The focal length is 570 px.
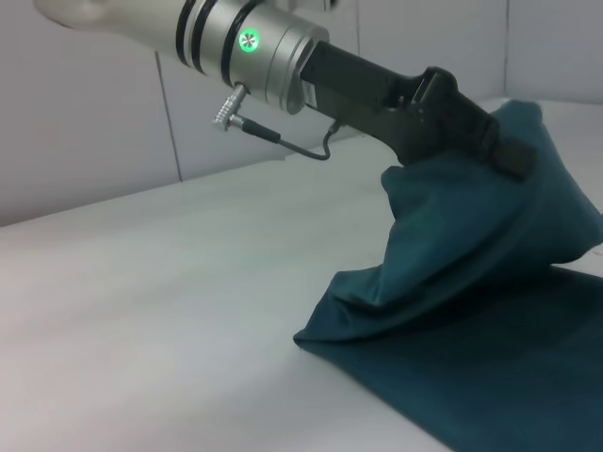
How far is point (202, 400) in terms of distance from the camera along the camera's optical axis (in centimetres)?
41.1

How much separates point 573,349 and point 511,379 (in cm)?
6.0

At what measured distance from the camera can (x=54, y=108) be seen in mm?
837

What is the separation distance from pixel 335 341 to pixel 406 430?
0.112 metres

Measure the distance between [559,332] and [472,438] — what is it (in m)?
0.140

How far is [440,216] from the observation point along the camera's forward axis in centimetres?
40.2

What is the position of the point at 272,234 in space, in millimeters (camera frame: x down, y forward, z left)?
(8, 691, 41)

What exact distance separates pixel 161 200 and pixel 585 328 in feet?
2.032

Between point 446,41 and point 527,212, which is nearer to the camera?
point 527,212

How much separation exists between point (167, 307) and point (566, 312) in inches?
13.86

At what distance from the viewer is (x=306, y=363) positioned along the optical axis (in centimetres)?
43.7

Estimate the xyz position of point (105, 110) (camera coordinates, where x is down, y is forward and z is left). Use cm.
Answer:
(-17.9, 87.5, 30.5)

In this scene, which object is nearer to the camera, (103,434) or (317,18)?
(103,434)

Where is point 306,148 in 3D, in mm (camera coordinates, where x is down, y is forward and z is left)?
(-152, 1083, 0)

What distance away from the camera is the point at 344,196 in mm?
798

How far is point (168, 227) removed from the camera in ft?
2.468

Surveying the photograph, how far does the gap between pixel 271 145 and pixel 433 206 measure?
0.670m

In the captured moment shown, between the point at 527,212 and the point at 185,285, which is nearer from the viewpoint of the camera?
the point at 527,212

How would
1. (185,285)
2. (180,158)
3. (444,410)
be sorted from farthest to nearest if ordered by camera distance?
1. (180,158)
2. (185,285)
3. (444,410)

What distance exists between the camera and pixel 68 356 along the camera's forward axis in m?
0.483

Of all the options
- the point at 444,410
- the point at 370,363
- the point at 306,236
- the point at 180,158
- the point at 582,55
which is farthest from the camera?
the point at 582,55

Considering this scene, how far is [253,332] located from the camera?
19.17 inches

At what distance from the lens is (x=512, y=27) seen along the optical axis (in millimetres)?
1234
